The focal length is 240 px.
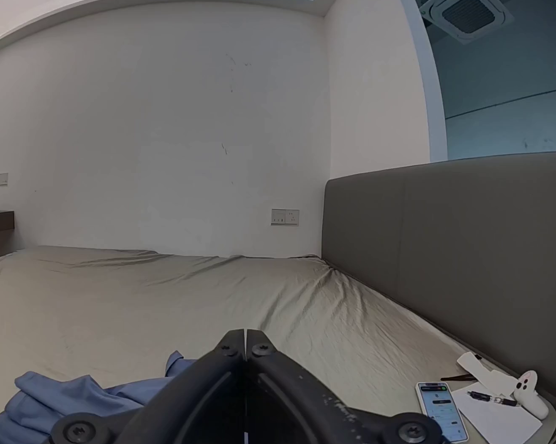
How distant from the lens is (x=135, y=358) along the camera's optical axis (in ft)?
1.294

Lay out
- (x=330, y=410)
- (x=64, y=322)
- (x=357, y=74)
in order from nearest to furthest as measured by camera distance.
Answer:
(x=330, y=410)
(x=64, y=322)
(x=357, y=74)

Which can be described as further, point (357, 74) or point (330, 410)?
point (357, 74)

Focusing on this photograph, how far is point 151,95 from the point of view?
123.3 centimetres

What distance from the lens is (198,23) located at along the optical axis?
49.09 inches

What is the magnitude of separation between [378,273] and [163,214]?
3.916 feet

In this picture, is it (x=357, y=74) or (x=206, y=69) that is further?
(x=206, y=69)

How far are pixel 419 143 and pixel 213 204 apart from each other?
1.114 meters

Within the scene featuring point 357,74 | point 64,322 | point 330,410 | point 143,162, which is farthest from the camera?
point 143,162

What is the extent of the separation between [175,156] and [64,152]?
81.5 cm

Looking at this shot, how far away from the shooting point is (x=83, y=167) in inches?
45.78

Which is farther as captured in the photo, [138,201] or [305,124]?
[305,124]

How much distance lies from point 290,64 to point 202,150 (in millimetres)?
849

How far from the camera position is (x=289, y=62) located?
55.66 inches

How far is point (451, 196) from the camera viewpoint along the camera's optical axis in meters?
0.578

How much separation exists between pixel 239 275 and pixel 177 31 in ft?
5.450

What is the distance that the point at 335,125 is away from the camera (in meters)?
1.450

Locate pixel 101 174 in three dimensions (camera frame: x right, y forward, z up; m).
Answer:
(-1.086, 1.200, 0.310)

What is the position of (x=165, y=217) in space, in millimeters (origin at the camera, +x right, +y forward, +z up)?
(-666, 1324, 27)

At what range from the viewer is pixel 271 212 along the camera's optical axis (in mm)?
1467

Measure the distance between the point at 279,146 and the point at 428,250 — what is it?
3.484 feet

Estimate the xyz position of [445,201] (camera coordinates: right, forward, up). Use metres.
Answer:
(0.495, 0.599, 0.062)

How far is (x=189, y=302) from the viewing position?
728 millimetres
